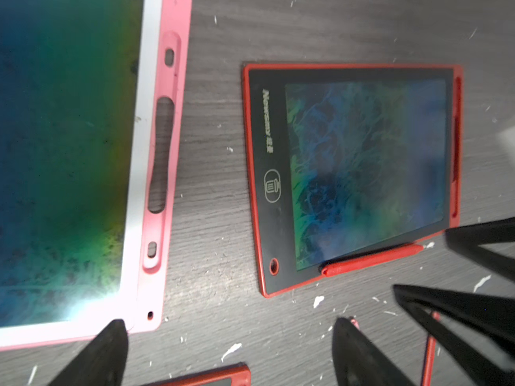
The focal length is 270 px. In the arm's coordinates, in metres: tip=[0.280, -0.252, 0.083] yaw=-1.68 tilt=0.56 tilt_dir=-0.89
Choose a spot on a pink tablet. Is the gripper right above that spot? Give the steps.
Pink tablet: pixel (2, 238)
Going straight down, the gripper lands at: (175, 269)
Offset right in the image ≈ -0.080 m
Offset up in the image ≈ 0.027 m
Image right, in the arm's axes = (cos(yaw), sin(yaw)) = (cos(-1.68), sin(-1.68)) = (-0.109, -0.994)
Image up, in the arm's axes = (-sin(yaw), cos(yaw)) = (0.994, -0.109)
Move = offset right × image right + offset up × image up = -0.080 × (-0.109, -0.994) + 0.027 × (0.994, -0.109) = (0.036, 0.077) m
Target = tip + move = (0.280, -0.252) + (0.036, 0.077) = (0.316, -0.175) m
Distance to move = √(0.036² + 0.077²) = 0.085 m
Lined up (within 0.02 m)? 0.085 ≥ 0.02, so no
